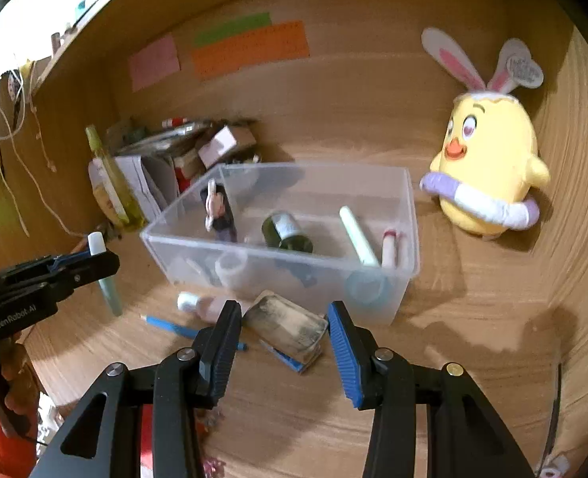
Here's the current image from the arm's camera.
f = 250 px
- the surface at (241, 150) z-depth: 38.7 cm
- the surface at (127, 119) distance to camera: 42.2 cm
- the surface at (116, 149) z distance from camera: 37.9 cm
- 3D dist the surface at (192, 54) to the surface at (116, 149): 24.0 cm
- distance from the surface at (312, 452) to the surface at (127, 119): 65.7 cm
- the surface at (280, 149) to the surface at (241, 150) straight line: 6.7 cm
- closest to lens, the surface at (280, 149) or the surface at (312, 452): The surface at (312, 452)
